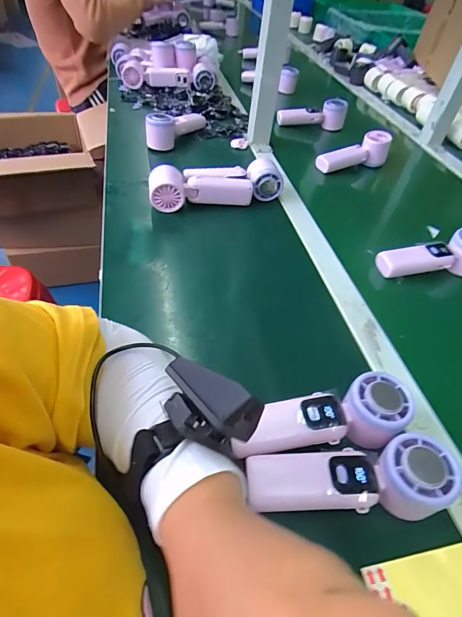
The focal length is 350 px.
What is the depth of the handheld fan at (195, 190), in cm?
59.7
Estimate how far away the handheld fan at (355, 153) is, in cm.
74.5
